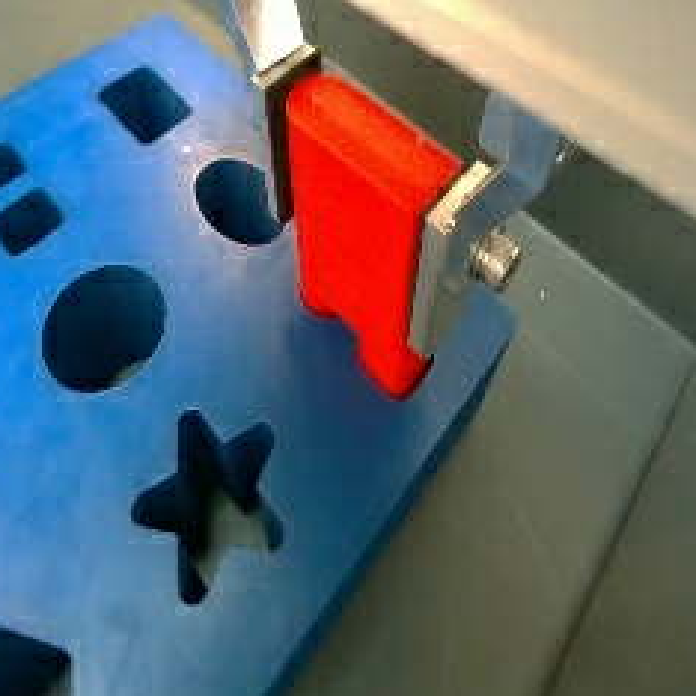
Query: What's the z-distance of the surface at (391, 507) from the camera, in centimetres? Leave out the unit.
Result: 14.0
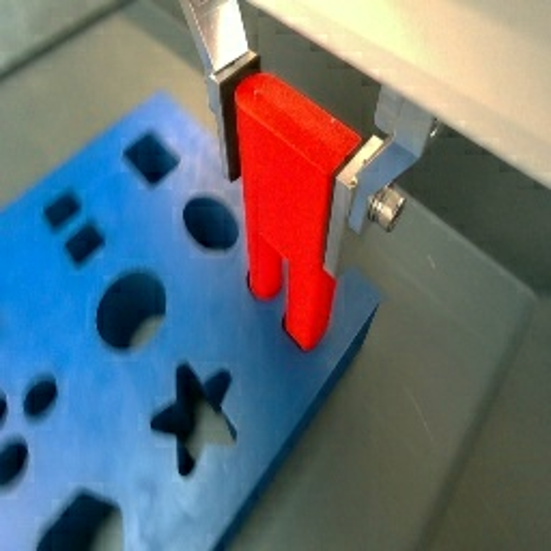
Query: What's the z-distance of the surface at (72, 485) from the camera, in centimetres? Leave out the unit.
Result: 16.6
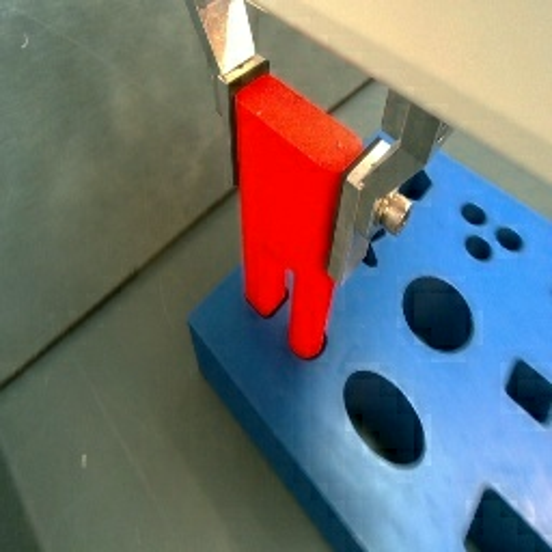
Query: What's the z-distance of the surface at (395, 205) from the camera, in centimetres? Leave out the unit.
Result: 10.9
